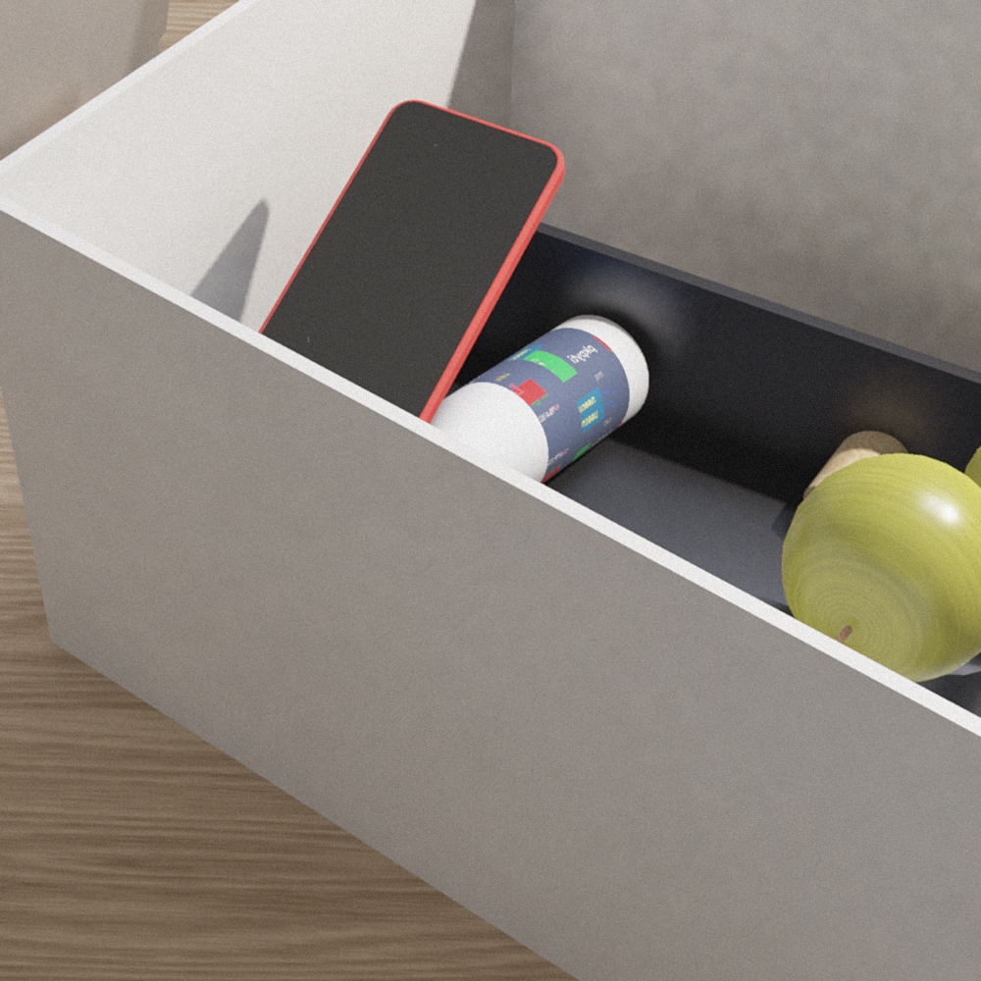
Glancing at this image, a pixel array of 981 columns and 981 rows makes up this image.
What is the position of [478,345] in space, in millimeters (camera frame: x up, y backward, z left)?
(59, -823, 5)

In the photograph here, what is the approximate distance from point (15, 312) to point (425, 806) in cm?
21.1

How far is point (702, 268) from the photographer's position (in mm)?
873

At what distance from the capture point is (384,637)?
0.627m

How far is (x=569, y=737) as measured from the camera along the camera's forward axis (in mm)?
598

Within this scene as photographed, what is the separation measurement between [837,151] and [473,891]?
32.1cm

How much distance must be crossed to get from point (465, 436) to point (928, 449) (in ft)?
0.606

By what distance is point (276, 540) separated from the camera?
63.2cm

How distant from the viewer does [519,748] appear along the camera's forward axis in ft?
2.030

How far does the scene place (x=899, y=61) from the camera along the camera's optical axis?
2.455 ft

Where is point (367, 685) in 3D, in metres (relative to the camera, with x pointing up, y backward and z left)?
(-0.063, -0.652, 0.040)

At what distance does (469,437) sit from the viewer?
71.1 centimetres

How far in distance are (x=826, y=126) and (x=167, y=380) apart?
0.307m

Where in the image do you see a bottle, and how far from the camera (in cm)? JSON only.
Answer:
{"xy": [550, 397], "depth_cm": 73.6}

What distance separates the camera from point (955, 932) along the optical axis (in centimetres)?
54.0

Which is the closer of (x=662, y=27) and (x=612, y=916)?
(x=612, y=916)

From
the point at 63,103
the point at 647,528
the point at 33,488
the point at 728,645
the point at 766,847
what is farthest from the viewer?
the point at 63,103

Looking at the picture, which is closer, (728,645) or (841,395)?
(728,645)
